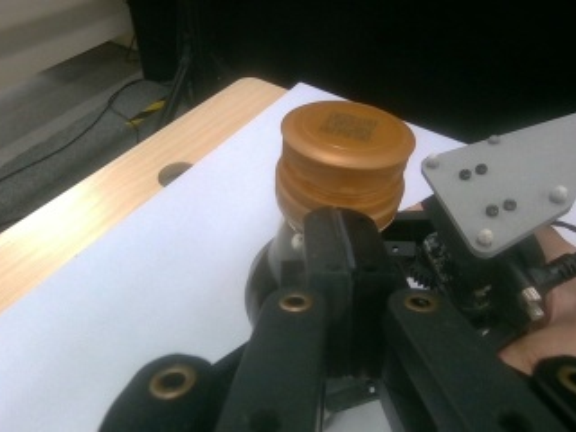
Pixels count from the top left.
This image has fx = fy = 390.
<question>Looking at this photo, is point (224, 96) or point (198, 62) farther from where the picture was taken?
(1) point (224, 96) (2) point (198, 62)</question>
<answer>2</answer>
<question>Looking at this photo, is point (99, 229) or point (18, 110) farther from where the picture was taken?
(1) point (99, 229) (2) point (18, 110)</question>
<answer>2</answer>
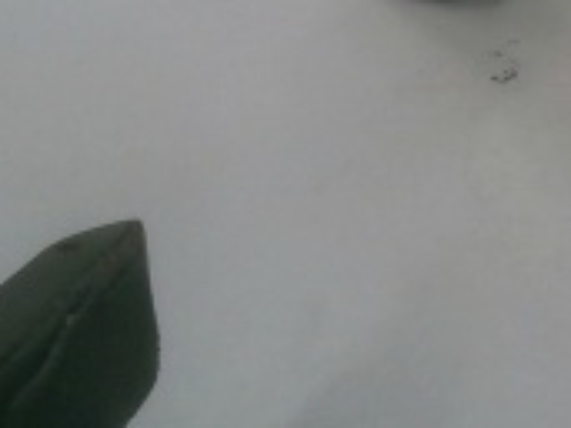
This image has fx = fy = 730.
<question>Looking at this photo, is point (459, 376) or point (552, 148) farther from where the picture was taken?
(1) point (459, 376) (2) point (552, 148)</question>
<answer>2</answer>
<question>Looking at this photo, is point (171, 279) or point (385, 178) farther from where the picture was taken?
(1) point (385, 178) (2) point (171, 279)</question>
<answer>1</answer>
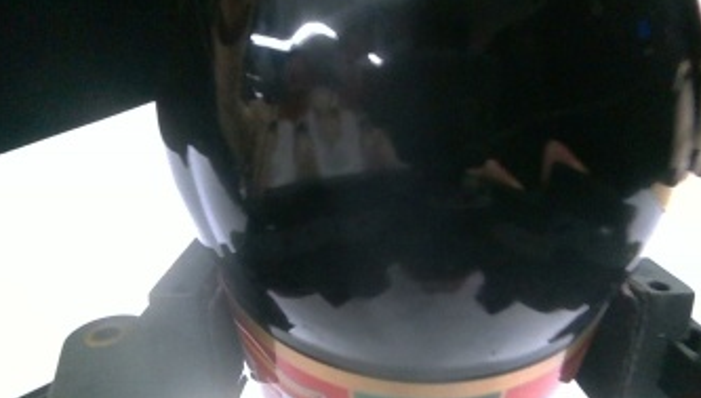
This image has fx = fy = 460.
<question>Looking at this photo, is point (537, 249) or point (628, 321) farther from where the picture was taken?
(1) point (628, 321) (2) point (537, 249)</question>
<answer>1</answer>
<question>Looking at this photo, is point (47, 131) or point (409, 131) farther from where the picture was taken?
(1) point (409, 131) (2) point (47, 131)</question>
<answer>2</answer>
